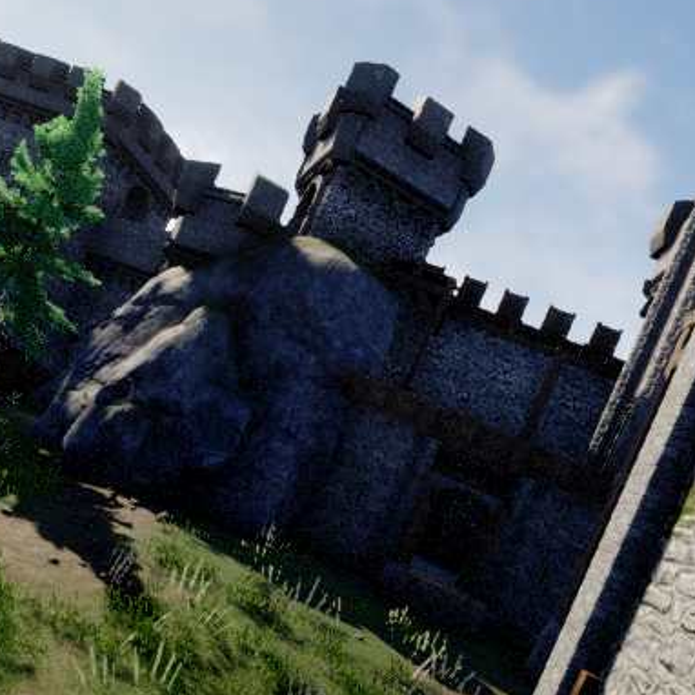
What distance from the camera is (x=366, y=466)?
60.6 feet

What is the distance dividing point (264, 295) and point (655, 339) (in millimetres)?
14163

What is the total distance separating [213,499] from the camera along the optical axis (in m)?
16.1

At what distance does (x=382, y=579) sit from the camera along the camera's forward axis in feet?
51.7

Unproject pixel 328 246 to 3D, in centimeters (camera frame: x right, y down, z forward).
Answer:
(-82, -358, 2247)

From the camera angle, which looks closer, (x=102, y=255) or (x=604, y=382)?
(x=604, y=382)

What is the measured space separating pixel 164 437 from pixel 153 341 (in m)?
3.50

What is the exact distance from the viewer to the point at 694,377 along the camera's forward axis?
34.6 ft

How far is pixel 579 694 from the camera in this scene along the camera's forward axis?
917cm

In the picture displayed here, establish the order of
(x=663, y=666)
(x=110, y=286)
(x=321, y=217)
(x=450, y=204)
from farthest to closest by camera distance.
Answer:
(x=110, y=286), (x=450, y=204), (x=321, y=217), (x=663, y=666)

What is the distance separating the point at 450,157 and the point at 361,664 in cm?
2119

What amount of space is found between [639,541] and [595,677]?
2.39m

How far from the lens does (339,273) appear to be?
20.9 metres

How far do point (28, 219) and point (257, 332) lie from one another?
28.3 ft

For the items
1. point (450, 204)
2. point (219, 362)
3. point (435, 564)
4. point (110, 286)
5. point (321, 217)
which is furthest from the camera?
point (110, 286)

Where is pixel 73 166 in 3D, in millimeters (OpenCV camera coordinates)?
(-9403, -6033, 20243)

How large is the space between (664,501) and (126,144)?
114 feet

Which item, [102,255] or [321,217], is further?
[102,255]

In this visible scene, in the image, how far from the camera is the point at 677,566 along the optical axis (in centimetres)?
894

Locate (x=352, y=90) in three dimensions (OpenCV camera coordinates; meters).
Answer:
(0.01, -9.57, 24.11)

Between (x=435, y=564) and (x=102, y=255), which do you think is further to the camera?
(x=102, y=255)

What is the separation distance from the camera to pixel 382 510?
59.5 ft

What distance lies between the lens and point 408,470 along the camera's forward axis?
18.3m
